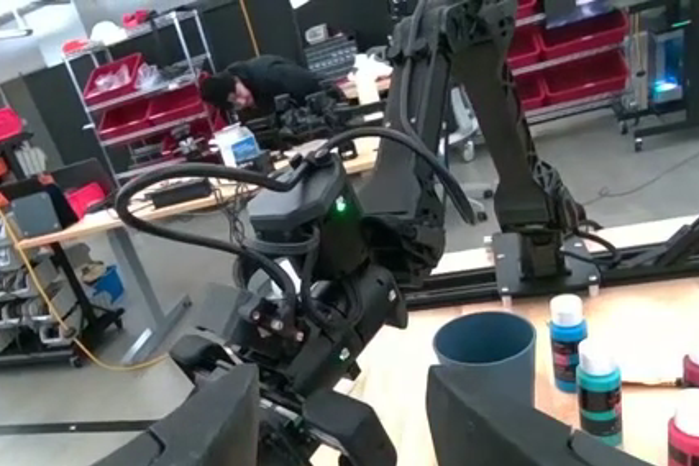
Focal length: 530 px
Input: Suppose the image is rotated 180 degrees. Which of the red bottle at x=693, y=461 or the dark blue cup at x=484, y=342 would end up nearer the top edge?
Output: The red bottle
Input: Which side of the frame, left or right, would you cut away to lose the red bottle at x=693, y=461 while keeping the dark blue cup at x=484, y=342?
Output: Right
